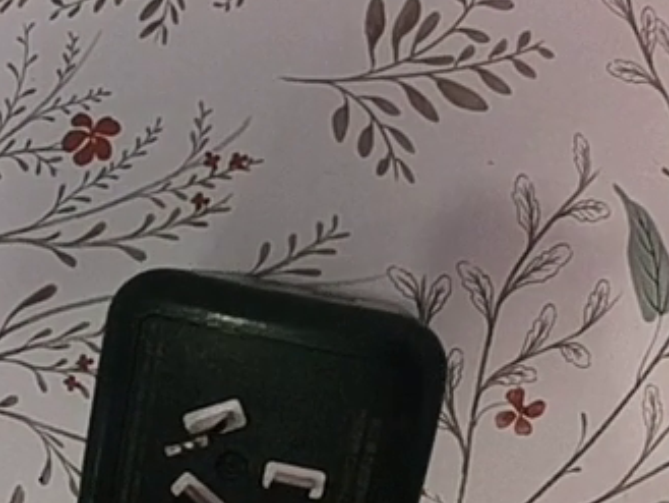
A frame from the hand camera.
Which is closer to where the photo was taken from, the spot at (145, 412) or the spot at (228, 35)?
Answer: The spot at (145, 412).
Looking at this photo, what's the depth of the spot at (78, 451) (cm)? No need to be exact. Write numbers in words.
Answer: Sixteen centimetres.
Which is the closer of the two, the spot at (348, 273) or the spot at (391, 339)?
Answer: The spot at (391, 339).
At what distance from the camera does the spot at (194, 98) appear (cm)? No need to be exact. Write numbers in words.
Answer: Seventeen centimetres.
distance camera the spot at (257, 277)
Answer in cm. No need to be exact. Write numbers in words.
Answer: Seventeen centimetres.
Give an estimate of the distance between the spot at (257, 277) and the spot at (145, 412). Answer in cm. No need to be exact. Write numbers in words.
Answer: Six centimetres.
